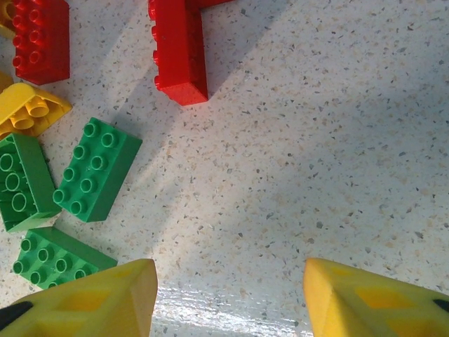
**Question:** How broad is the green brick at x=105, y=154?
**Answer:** That'd be about 3.6 centimeters.

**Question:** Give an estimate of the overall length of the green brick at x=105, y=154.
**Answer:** It measures roughly 6.1 centimeters.

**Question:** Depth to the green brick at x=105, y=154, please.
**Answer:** Maybe 17.7 centimeters.

